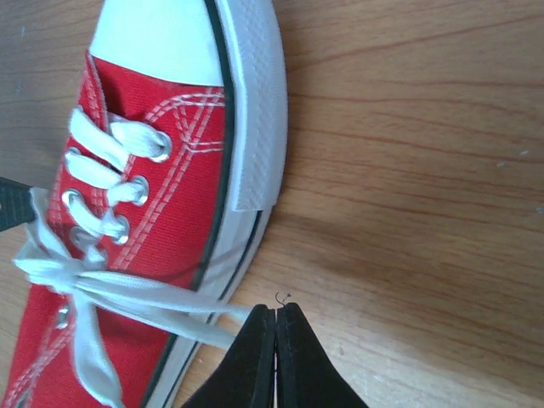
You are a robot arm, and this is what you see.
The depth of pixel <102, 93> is 119 millimeters.
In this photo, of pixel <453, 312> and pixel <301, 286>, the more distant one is pixel <301, 286>.
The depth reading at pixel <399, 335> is 110 millimeters.
